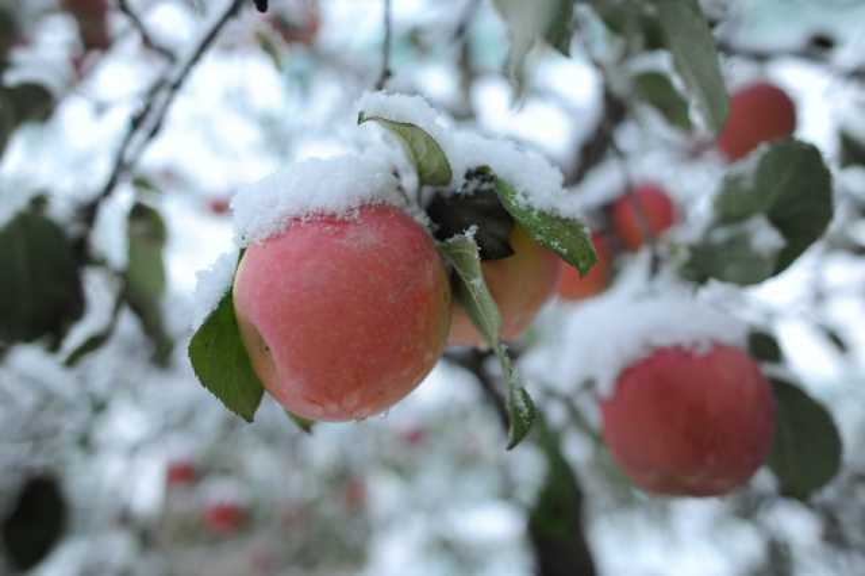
- required jaw opening for the red apple near <342, 311> (centimeters): 7.4
- spatial distance the red apple near <342, 311> to the green leaf near <488, 327> (centimeters): 4.9
- the green leaf near <488, 327> depth from viewpoint (centimeters): 32.4
